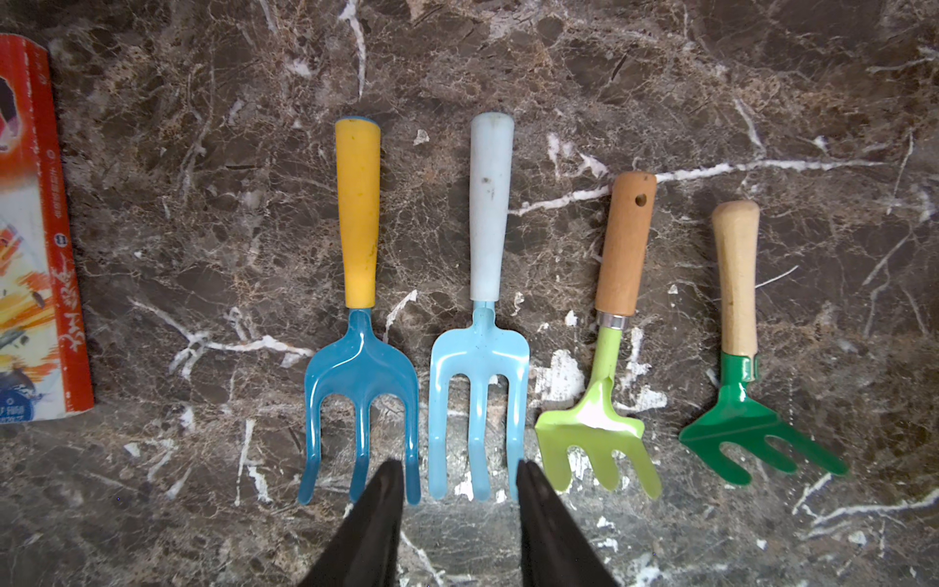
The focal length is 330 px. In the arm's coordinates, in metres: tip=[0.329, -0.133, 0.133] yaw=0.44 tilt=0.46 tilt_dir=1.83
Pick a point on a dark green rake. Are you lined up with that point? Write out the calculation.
Dark green rake: pixel (747, 432)
Going straight down, the gripper lands at: (443, 375)
Gap right in the picture ≈ 0.199 m
Gap up in the picture ≈ -0.038 m
Picture right, in the arm's axes = (cos(yaw), sin(yaw)) = (cos(0.44), sin(0.44)) = (0.905, 0.426)
Picture up, in the arm's axes = (-sin(yaw), cos(yaw)) = (-0.426, 0.905)
Move = gap right × picture right + gap up × picture up = 0.199 × (0.905, 0.426) + (-0.038) × (-0.426, 0.905) = (0.196, 0.050) m
New position = tip + move = (0.329, -0.133) + (0.196, 0.050) = (0.525, -0.083) m
Distance to move = √(0.196² + 0.050²) = 0.202 m
Lined up (within 0.02 m)? 0.202 ≥ 0.02, so no
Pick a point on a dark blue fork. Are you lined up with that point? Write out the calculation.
Dark blue fork: pixel (362, 375)
Going straight down, the gripper lands at: (443, 375)
Gap right in the picture ≈ -0.050 m
Gap up in the picture ≈ -0.001 m
Picture right, in the arm's axes = (cos(yaw), sin(yaw)) = (cos(0.44), sin(0.44)) = (0.905, 0.426)
Picture up, in the arm's axes = (-sin(yaw), cos(yaw)) = (-0.426, 0.905)
Move = gap right × picture right + gap up × picture up = -0.050 × (0.905, 0.426) + (-0.001) × (-0.426, 0.905) = (-0.045, -0.022) m
New position = tip + move = (0.329, -0.133) + (-0.045, -0.022) = (0.284, -0.155) m
Distance to move = √((-0.045)² + (-0.022)²) = 0.050 m
Lined up (within 0.02 m)? 0.050 ≥ 0.02, so no
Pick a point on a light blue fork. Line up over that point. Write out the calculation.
Light blue fork: pixel (480, 366)
Going straight down, the gripper lands at: (443, 375)
Gap right in the picture ≈ 0.023 m
Gap up in the picture ≈ 0.005 m
Picture right, in the arm's axes = (cos(yaw), sin(yaw)) = (cos(0.44), sin(0.44)) = (0.905, 0.426)
Picture up, in the arm's axes = (-sin(yaw), cos(yaw)) = (-0.426, 0.905)
Move = gap right × picture right + gap up × picture up = 0.023 × (0.905, 0.426) + 0.005 × (-0.426, 0.905) = (0.019, 0.014) m
New position = tip + move = (0.329, -0.133) + (0.019, 0.014) = (0.348, -0.119) m
Distance to move = √(0.019² + 0.014²) = 0.024 m
Already lined up (within 0.02 m)? 0.024 ≥ 0.02, so no
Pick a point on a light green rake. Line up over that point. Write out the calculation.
Light green rake: pixel (594, 432)
Going straight down, the gripper lands at: (443, 375)
Gap right in the picture ≈ 0.100 m
Gap up in the picture ≈ -0.038 m
Picture right, in the arm's axes = (cos(yaw), sin(yaw)) = (cos(0.44), sin(0.44)) = (0.905, 0.426)
Picture up, in the arm's axes = (-sin(yaw), cos(yaw)) = (-0.426, 0.905)
Move = gap right × picture right + gap up × picture up = 0.100 × (0.905, 0.426) + (-0.038) × (-0.426, 0.905) = (0.107, 0.008) m
New position = tip + move = (0.329, -0.133) + (0.107, 0.008) = (0.436, -0.125) m
Distance to move = √(0.107² + 0.008²) = 0.107 m
Already lined up (within 0.02 m)? 0.107 ≥ 0.02, so no
